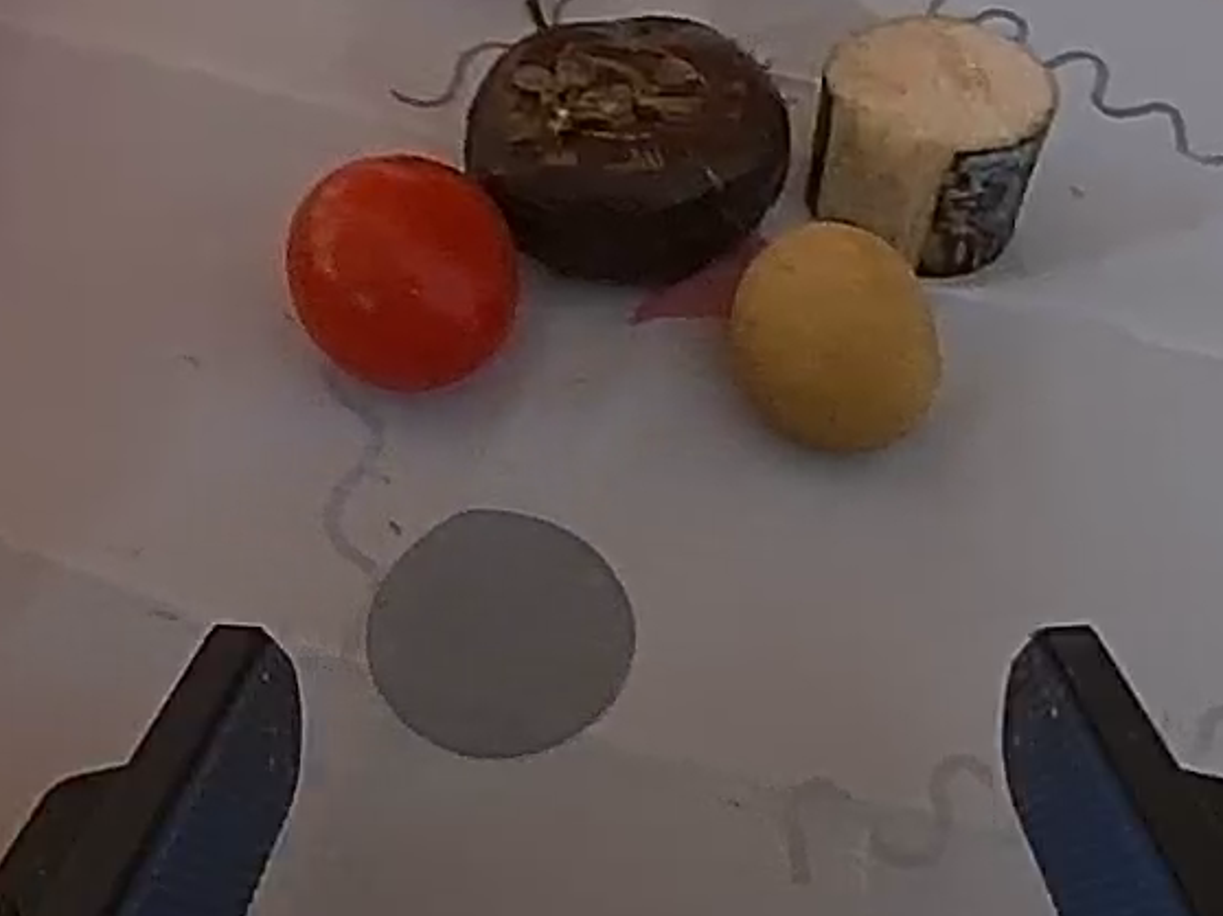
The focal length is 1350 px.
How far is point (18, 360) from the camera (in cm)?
17.0
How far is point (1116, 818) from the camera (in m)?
0.09
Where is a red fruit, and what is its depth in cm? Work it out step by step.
Pixel: (399, 275)
Opposite edges: (402, 154), (402, 393)
Size in the image = 393 − 154 = 239 px
True size ≈ 3.0 cm
Depth = focal length × true size ÷ size in the image = 1350 × 3.0 ÷ 239 = 16.9 cm
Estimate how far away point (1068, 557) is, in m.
0.16
